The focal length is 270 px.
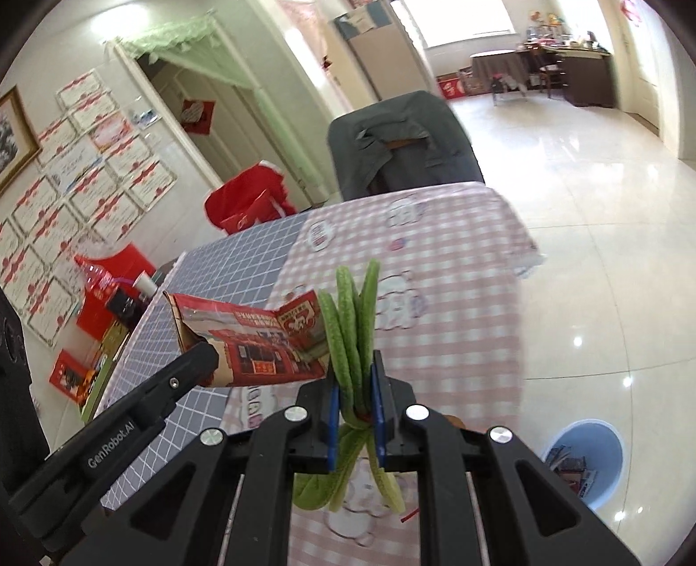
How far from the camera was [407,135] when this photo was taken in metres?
0.851

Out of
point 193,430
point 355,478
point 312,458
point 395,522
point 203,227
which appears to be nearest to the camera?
point 312,458

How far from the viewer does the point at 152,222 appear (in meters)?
1.094

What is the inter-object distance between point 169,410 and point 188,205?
5.005 feet

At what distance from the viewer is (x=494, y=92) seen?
2453 mm

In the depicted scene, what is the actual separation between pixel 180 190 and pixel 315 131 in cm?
123.5

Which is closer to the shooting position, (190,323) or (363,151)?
(190,323)

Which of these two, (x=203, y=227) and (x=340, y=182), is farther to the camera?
(x=203, y=227)

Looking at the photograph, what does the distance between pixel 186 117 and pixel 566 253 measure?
9.352ft

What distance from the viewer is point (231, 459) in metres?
0.059

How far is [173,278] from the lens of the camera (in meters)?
0.786

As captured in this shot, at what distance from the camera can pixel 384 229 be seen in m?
0.400

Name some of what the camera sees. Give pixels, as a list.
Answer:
- blue bin (591, 461)

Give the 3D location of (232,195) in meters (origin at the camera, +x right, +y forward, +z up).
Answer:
(-0.507, 1.090, 0.387)

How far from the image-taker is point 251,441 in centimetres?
6.2

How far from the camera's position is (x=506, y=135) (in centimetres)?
188.5

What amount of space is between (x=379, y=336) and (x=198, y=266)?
659mm

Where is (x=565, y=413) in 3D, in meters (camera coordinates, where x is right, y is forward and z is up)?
(0.696, 0.589, -0.410)
